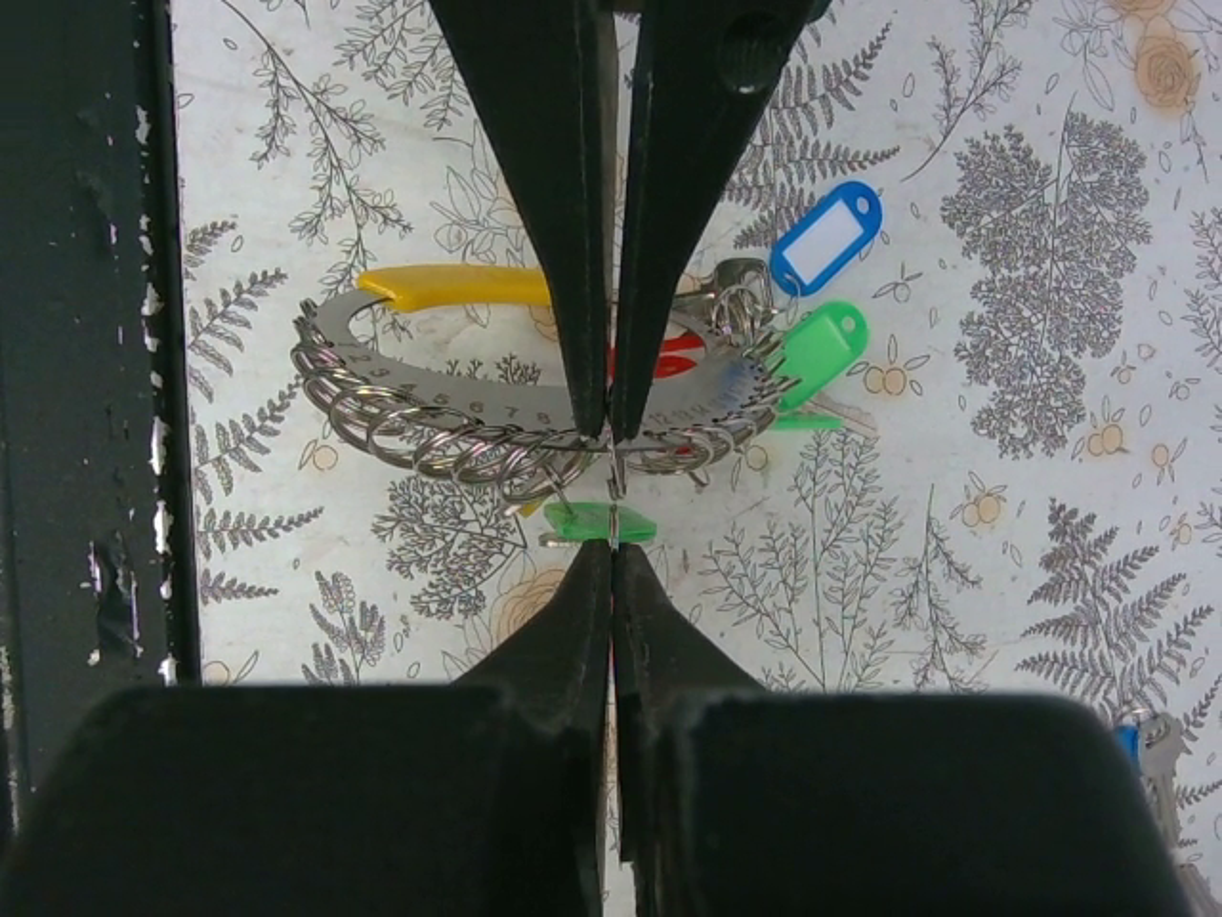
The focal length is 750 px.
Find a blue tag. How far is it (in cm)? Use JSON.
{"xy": [812, 253], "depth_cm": 25.1}
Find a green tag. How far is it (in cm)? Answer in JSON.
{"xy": [829, 339], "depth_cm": 24.0}
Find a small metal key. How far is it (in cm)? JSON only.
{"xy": [1159, 734], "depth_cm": 29.3}
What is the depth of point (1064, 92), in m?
0.27
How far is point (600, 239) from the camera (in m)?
0.11
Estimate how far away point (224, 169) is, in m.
0.22
